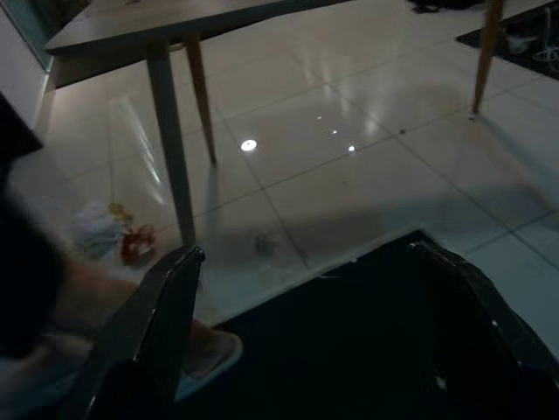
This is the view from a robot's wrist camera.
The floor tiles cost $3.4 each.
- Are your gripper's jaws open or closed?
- Open
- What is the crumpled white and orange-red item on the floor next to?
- A table leg and a person's foot
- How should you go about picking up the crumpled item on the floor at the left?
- Wait until the person's foot is well clear, then pinch it gently from above without bumping the table leg.
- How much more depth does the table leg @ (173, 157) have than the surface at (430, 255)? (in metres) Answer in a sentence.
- Behind the surface at (430, 255), at a greater camera distance, sits the table leg @ (173, 157), by 0.714 metres.
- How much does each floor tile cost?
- Each floor tile costs $3.4.
